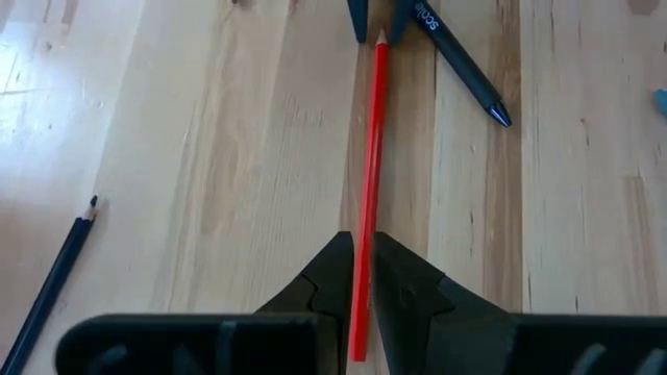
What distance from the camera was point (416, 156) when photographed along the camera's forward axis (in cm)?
17.7

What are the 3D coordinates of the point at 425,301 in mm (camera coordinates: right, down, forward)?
(17, 21, 63)

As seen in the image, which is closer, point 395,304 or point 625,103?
point 395,304

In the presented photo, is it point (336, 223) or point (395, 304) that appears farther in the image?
point (336, 223)

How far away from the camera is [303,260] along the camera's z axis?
0.17 meters

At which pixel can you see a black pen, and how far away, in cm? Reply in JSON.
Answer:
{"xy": [465, 64], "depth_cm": 17.8}

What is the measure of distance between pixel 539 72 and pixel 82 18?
0.28 metres

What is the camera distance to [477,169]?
173mm

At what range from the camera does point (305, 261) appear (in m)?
0.17

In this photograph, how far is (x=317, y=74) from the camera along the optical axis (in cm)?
19.2

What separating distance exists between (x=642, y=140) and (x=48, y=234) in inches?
12.40

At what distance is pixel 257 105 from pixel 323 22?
0.212 feet

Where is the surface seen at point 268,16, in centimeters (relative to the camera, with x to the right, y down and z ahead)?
(-4.1, -10.5, 20.3)

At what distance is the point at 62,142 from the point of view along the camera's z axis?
19.1 cm

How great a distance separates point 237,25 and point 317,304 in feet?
0.64

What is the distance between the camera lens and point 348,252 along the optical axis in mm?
87

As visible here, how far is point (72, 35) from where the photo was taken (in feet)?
0.68

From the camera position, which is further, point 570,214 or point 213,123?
point 213,123

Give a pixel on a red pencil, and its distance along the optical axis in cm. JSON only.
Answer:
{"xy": [367, 198], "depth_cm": 16.8}
